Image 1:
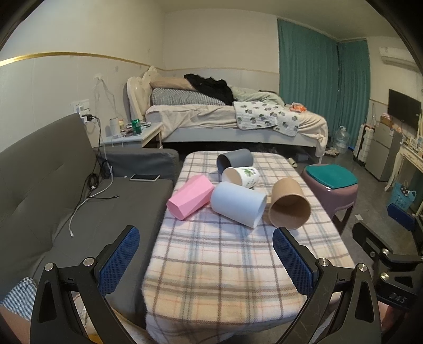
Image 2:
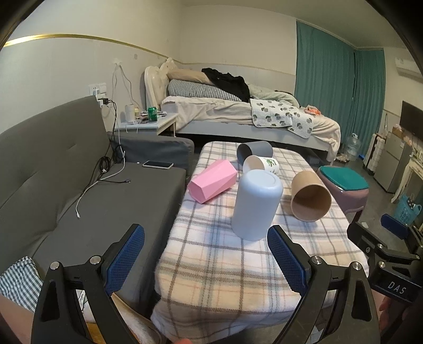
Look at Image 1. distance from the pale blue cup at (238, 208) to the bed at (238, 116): 133.1 centimetres.
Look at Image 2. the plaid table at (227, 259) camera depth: 22.2 centimetres.
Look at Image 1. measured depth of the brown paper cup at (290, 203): 35.1 centimetres.
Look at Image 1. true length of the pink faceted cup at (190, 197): 10.9 centimetres.
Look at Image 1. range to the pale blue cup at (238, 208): 29.5 centimetres.
